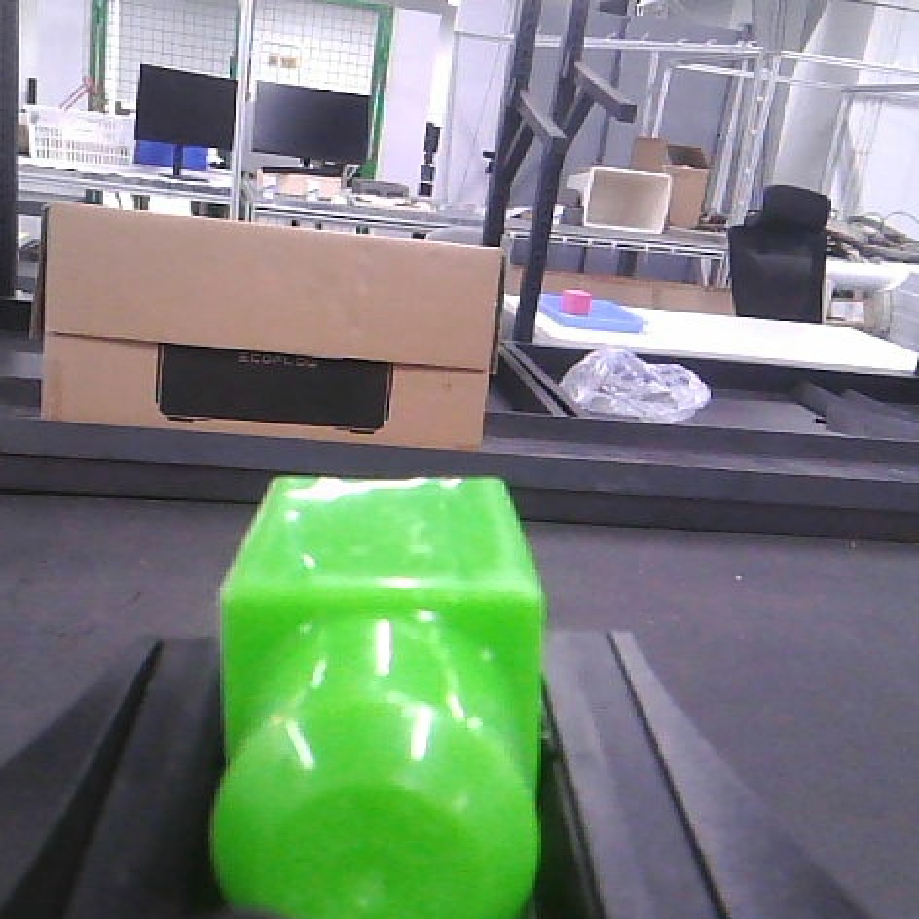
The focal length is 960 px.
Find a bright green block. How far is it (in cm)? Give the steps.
Pixel: (382, 604)
Edge pixels: (224, 702), (539, 710)
Apparent span = √((539 - 224)² + (710 - 702)²) = 315 px
Physical span ≈ 2.9 cm
Distance = focal length × physical span / apparent span = 960 × 2.9 / 315 = 8.8 cm
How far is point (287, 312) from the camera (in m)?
0.953
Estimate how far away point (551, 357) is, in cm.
192.4
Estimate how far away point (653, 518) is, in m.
1.051
